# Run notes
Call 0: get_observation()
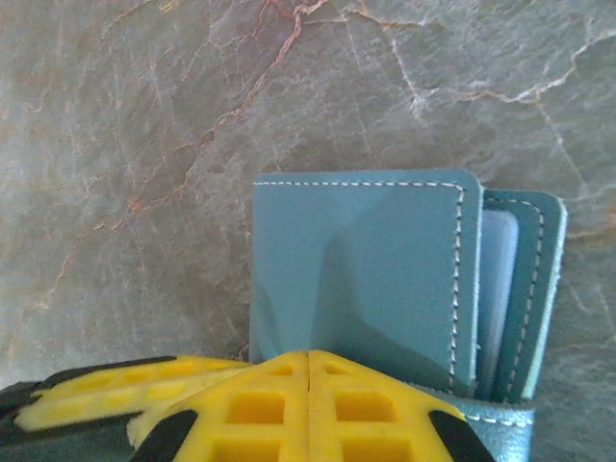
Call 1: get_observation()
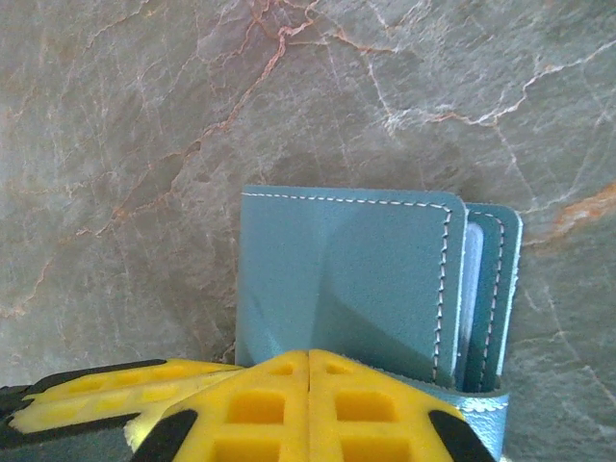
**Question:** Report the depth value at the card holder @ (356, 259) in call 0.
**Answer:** Around 8.8 centimeters.

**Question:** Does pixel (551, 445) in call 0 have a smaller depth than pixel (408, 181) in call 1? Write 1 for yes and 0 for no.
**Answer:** 1

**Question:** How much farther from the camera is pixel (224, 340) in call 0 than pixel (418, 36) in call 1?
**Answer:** 4.5 centimeters.

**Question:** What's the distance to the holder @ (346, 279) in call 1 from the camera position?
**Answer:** Around 9.5 centimeters.

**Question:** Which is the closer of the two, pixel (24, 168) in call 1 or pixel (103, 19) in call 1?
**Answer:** Pixel (103, 19) in call 1.

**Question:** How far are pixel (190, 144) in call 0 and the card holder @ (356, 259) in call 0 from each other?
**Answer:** Around 10.3 centimeters.

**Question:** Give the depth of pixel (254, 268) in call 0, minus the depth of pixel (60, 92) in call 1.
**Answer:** -11.9 centimeters.

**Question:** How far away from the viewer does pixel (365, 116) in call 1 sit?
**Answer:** Around 11.2 centimeters.

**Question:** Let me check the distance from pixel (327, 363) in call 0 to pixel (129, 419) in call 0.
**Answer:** Around 4.7 centimeters.

